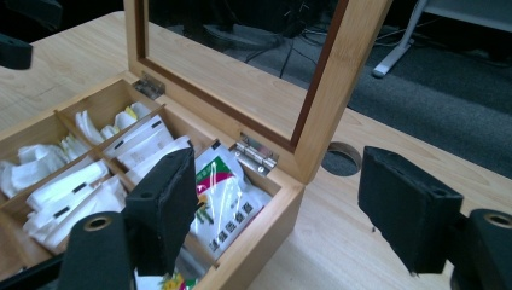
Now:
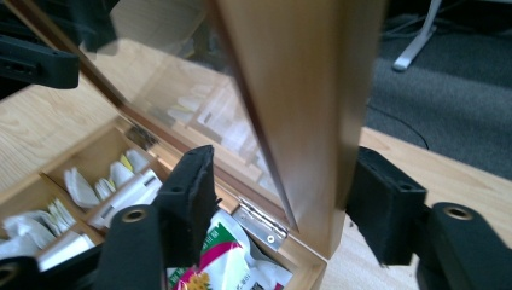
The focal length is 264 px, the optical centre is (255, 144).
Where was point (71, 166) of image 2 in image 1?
[83, 108]
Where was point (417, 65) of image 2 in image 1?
[394, 73]
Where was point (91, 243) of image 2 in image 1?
[105, 168]
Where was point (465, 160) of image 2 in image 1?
hidden
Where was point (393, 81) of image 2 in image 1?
[371, 86]
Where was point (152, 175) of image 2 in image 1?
[158, 119]
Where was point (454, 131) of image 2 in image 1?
[422, 135]
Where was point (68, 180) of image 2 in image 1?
[79, 120]
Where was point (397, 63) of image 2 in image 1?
[377, 70]
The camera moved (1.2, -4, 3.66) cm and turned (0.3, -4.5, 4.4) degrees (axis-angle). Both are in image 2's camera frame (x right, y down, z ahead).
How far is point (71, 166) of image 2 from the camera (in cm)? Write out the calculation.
Same point in image 1: (83, 108)
Lens distortion: small
Corrected for the turn = (83, 108) rotated by (-0.3, 4.5, -4.4) degrees = (109, 123)
Parallax in y = 123 − 166 = -43 px
Pixels from centre = 123 − 144 = -21 px
Depth = (focal length × move down − pixels from centre × move ahead) / parallax = (264 × (-4) − (-21) × 3.66) / (-43) = (-1056 − (-76.86)) / (-43) = -979.14 / (-43) = 22.8 cm
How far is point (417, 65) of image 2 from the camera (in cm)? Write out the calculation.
Same point in image 1: (394, 73)
Lens distortion: small
Corrected for the turn = (394, 73) rotated by (-0.3, 4.5, -4.4) degrees = (415, 60)
Parallax in y = 60 − 65 = -5 px, too small to triangulate
Depth ≈ 142.9 cm
